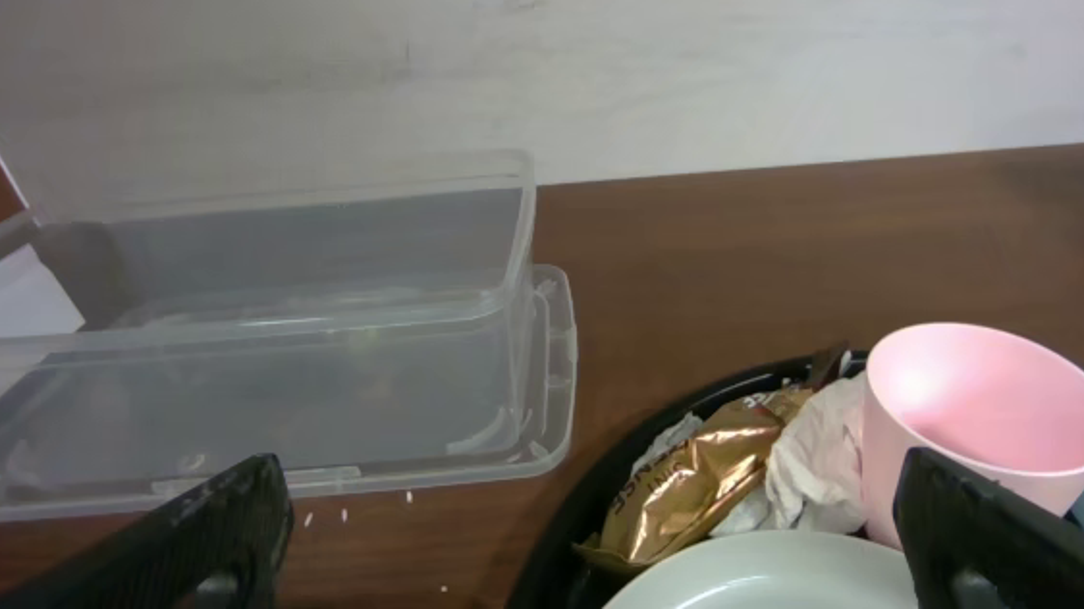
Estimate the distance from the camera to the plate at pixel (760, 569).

238 millimetres

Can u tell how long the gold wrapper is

109 millimetres

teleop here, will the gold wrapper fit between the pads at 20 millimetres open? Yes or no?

no

